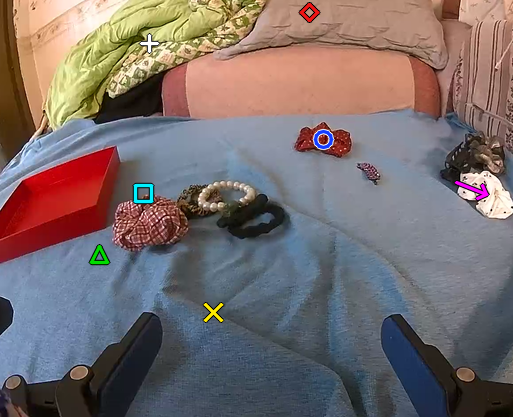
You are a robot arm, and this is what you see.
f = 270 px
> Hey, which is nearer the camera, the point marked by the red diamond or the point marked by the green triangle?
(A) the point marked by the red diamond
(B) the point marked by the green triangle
B
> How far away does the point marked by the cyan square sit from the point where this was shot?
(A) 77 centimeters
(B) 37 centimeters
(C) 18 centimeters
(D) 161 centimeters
B
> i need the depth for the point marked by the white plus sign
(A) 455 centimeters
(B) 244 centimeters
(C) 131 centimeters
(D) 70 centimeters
D
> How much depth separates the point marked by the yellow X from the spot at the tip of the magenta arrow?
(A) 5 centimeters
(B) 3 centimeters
A
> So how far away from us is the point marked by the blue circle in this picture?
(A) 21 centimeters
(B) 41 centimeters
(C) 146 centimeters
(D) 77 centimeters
B
